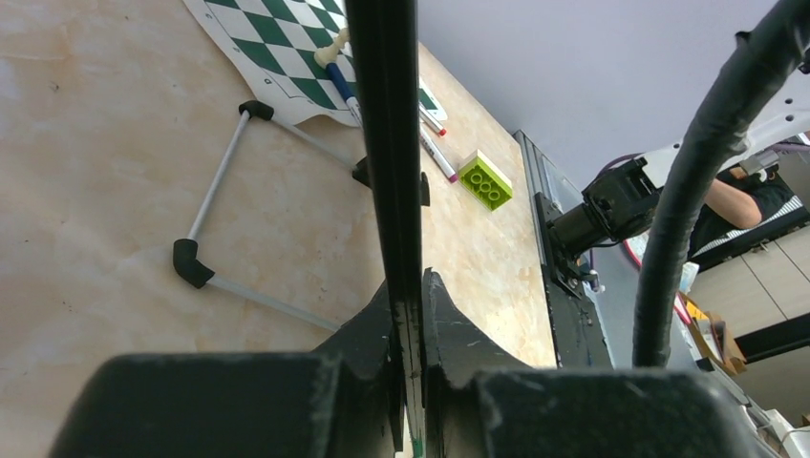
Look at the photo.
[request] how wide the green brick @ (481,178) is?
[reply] 4.1 cm
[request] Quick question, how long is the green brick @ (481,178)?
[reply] 7.1 cm
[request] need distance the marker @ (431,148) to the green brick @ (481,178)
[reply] 7.4 cm
